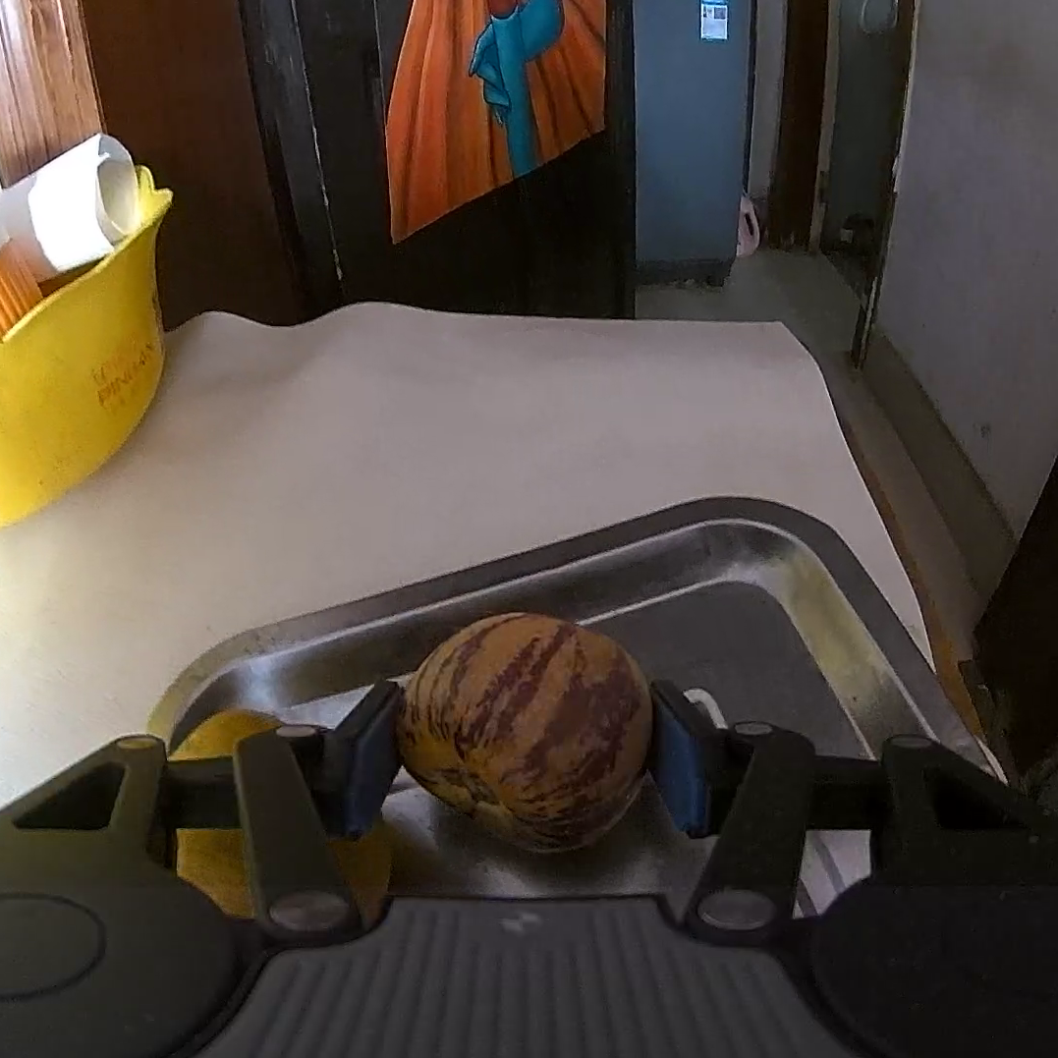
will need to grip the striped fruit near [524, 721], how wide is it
46 mm
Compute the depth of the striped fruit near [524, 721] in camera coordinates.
120 mm
